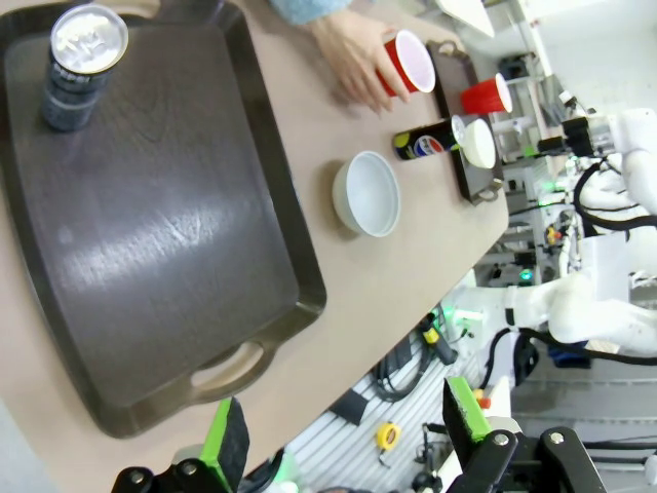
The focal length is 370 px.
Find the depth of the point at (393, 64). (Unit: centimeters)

46.6

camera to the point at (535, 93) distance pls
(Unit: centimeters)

208.0

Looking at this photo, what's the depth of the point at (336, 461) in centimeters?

66.8

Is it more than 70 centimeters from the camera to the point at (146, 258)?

no

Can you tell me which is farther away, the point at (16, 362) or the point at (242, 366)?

point at (242, 366)

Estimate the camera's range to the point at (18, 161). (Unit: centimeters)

22.7

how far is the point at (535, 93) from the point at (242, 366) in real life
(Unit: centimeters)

260.1

